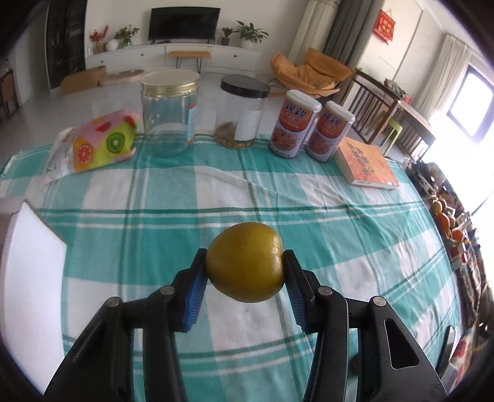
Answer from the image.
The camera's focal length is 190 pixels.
<question>From this vantage point, how far off is the yellow round fruit at [244, 267]? No need to be exact.</question>
<answer>Approximately 0.09m.</answer>
<question>Tell me the width of the yellow round fruit at [244, 267] in the real world. No need to be exact.</question>
<answer>Approximately 0.04m.</answer>
